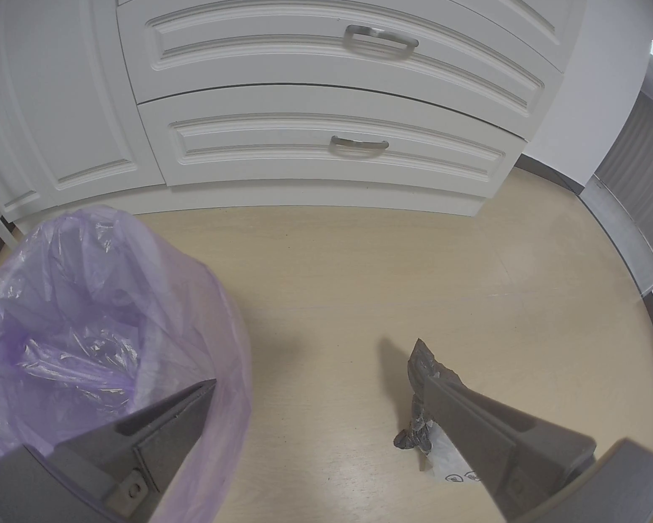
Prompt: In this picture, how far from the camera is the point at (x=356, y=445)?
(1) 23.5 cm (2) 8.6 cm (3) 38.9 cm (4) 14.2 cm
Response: 1

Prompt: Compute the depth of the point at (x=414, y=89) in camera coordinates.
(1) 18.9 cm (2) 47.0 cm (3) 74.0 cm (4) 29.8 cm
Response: 4

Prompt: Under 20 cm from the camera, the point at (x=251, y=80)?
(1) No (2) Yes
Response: 1

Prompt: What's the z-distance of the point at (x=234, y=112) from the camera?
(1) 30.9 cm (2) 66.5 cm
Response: 1

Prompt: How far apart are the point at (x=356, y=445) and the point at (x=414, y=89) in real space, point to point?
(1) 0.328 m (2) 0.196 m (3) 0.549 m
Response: 3

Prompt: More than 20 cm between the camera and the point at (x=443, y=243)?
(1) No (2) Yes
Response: 2

